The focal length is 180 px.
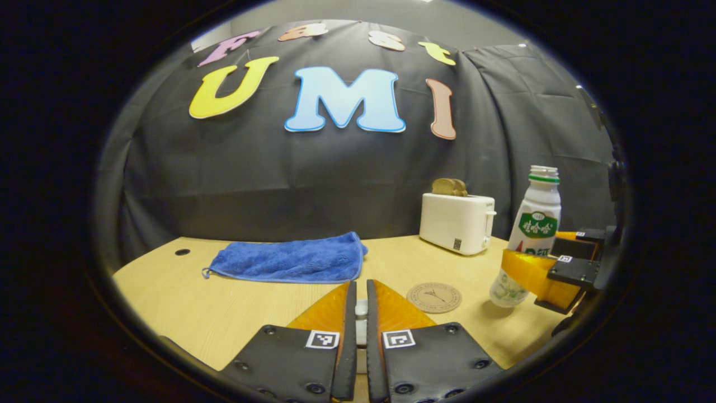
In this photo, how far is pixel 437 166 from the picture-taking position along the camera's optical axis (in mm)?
632

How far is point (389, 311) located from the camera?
0.088 meters

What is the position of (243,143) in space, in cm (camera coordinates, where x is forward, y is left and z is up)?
(44.7, 37.3, 22.0)

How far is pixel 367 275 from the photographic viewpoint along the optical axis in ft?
1.161

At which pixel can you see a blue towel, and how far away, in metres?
[290,258], 0.364 metres

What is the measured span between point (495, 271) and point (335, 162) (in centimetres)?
55.7

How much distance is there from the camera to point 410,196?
2.029 ft

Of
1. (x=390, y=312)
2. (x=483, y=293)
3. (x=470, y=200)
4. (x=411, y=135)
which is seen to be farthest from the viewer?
(x=411, y=135)

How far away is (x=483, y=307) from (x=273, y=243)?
20.19 inches

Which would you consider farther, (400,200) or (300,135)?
(400,200)

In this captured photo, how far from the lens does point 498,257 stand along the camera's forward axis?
14.95 inches

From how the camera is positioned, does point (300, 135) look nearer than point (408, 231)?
Yes

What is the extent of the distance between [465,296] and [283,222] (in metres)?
0.530

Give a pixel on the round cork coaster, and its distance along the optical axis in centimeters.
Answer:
(434, 297), 25.2 centimeters

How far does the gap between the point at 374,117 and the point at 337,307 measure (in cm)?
60.4

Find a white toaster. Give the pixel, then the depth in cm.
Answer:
[457,223], 44.7 cm

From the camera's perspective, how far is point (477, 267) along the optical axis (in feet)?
1.134

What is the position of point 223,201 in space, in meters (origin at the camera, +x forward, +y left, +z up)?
(0.457, 0.447, 0.013)

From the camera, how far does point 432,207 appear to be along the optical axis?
0.541 meters

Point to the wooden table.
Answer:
(224, 313)

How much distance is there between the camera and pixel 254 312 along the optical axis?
0.645 ft
